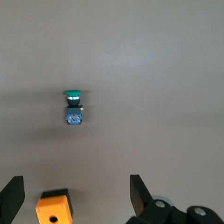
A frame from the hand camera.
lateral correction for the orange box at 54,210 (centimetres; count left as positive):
7.0
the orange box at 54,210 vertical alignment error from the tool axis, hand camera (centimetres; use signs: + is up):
-20.5
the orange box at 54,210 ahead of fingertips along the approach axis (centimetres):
24.5
